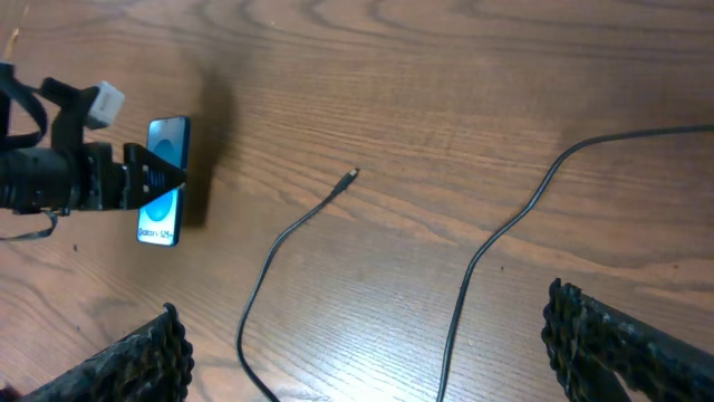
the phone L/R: Left.
